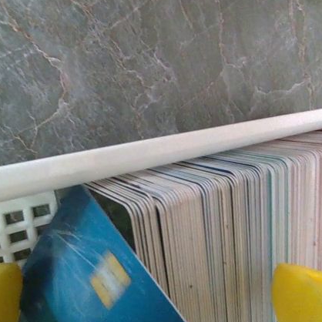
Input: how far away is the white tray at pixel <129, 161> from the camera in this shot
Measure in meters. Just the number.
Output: 0.081
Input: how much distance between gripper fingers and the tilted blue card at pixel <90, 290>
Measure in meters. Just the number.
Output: 0.023
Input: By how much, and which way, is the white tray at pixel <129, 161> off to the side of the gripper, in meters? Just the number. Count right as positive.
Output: -0.005
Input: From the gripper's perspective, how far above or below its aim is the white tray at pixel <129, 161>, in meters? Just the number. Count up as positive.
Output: 0.038
